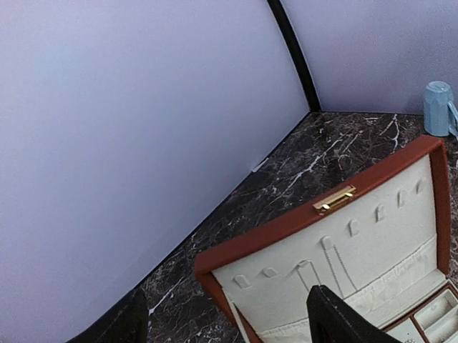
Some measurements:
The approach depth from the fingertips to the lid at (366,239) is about 8 centimeters.
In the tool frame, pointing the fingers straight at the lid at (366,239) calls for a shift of 12 centimeters to the right and 4 centimeters down.
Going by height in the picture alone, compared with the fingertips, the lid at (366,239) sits higher.
